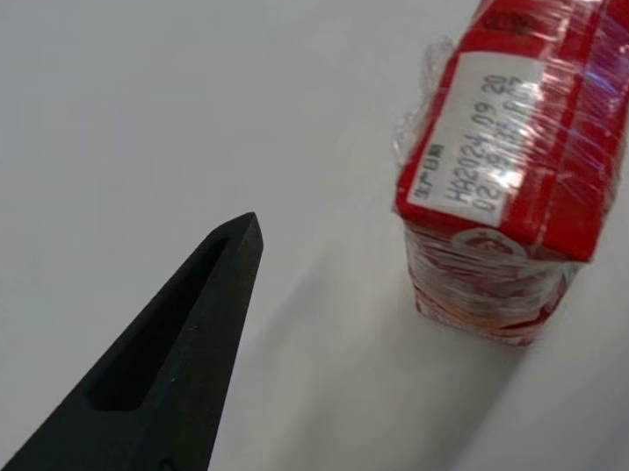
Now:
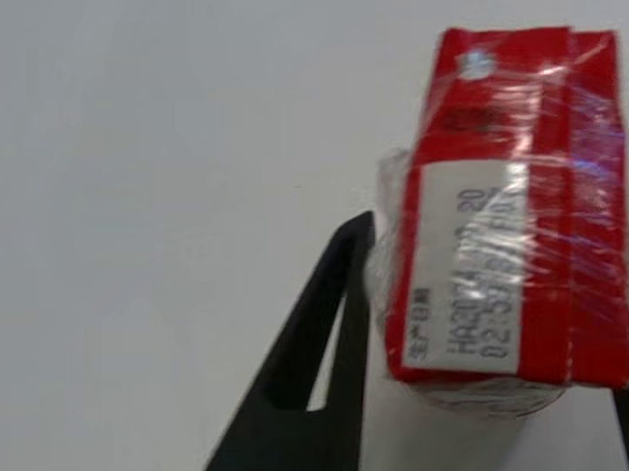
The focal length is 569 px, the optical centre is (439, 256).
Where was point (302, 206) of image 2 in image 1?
[287, 160]
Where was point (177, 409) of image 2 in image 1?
hidden
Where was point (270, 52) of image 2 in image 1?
[262, 20]
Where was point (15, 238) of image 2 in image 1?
[22, 184]
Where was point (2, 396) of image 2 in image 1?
[6, 325]
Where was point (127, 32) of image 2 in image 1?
[132, 0]
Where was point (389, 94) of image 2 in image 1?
[372, 60]
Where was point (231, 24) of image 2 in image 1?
out of view
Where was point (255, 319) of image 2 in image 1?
hidden
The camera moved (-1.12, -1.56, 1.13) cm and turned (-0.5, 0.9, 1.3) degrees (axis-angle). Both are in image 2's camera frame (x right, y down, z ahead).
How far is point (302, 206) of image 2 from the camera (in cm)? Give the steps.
Same point in image 1: (287, 160)
Lens distortion: small
Without the rotation = (287, 160) rotated by (0.5, -0.9, -1.3) degrees = (275, 158)
Parallax in y = 158 − 206 = -48 px
Pixels from centre = 158 − 256 = -98 px
Depth = (focal length × move down − pixels from centre × move ahead) ÷ parallax = (569 × (-1.56) − (-98) × 1.13) ÷ (-48) = (-887.64 − (-110.74)) ÷ (-48) = -776.9 ÷ (-48) = 16.2 cm
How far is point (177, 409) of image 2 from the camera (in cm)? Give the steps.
Same point in image 1: hidden, so can't triangulate
Depth by eye ≈ 14.9 cm
